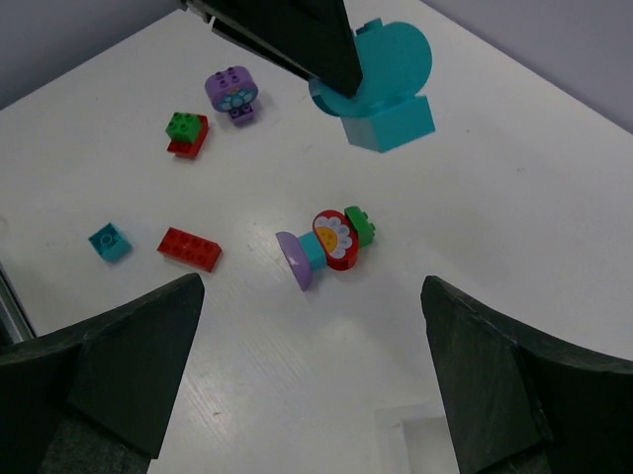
In standard image coordinates, is the x value of the green brick at (183, 128) greater than half the image width?

No

In a left-to-right mirrored copy of this picture, which half holds the green brick at (183, 128): right or left?

Right

